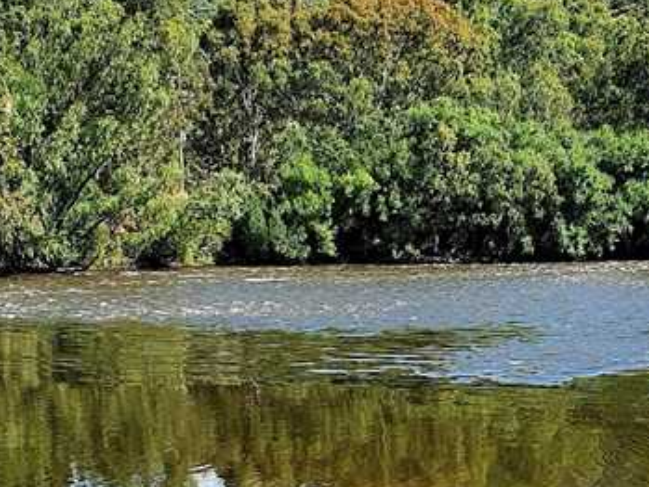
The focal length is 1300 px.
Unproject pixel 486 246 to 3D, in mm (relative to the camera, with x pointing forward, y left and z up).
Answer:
(51230, -6412, -108)

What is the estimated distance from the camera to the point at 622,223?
51113 millimetres

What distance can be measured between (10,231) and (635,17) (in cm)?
4032

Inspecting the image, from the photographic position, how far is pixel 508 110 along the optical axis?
5700 cm

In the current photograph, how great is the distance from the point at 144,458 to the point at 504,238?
122ft

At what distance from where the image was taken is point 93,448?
15.8 m

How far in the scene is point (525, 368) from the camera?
21664 mm

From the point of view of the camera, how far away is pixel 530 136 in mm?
51975

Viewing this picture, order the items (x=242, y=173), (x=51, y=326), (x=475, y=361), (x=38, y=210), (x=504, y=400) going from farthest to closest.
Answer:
(x=242, y=173), (x=38, y=210), (x=51, y=326), (x=475, y=361), (x=504, y=400)

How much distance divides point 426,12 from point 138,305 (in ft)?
98.6

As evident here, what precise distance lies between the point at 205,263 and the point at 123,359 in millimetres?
24888

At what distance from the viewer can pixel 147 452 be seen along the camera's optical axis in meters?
15.5

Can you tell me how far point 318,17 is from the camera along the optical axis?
60199 millimetres

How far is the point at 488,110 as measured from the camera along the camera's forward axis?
5436 centimetres

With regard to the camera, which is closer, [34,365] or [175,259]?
[34,365]

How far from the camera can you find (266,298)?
34864 millimetres

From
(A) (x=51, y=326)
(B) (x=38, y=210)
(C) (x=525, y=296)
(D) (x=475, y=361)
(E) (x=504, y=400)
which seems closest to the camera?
(E) (x=504, y=400)

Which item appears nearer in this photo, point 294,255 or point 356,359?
point 356,359

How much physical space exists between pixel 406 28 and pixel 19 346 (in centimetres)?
3678

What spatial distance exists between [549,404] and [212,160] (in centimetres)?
4814

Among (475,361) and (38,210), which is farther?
(38,210)

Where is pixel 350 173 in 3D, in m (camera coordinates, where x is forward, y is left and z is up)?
(50.01, -1.01, 2.66)

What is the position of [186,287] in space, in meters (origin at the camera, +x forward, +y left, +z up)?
(38.58, 4.04, -1.30)
